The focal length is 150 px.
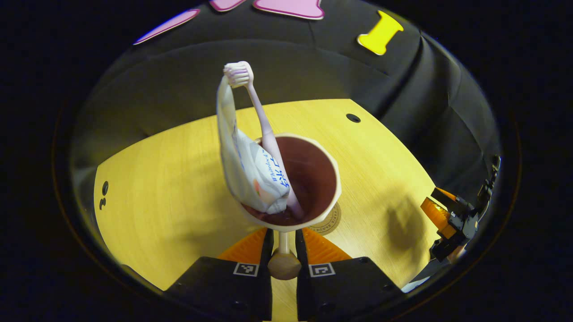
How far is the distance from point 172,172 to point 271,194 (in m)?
0.265

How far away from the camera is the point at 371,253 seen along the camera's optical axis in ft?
0.585

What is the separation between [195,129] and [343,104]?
504 millimetres

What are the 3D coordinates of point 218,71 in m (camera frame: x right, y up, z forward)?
(-0.138, 0.217, 0.211)

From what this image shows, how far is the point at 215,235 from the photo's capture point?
0.178 meters

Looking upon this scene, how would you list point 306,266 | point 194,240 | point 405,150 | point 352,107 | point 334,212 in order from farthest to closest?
point 352,107 → point 405,150 → point 334,212 → point 194,240 → point 306,266

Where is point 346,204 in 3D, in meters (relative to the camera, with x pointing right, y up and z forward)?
(0.113, -0.084, 0.241)

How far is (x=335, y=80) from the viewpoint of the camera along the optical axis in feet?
1.182

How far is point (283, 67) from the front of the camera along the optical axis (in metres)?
0.265

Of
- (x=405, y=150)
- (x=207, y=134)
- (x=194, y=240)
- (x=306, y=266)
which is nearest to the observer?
(x=306, y=266)

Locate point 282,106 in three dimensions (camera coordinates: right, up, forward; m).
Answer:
(-0.010, 0.195, 0.396)

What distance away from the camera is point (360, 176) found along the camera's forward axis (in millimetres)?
282

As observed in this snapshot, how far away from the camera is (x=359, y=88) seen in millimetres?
422

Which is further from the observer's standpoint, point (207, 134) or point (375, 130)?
point (375, 130)

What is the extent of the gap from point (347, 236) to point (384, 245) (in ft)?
0.320

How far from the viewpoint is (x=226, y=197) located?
22.0cm

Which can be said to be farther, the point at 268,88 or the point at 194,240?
the point at 268,88

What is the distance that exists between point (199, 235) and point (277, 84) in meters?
0.406

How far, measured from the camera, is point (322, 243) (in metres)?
0.097

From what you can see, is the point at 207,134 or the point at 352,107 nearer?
the point at 207,134

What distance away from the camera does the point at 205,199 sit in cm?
21.1

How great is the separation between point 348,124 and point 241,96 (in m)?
0.322

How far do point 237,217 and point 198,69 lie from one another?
0.321 m
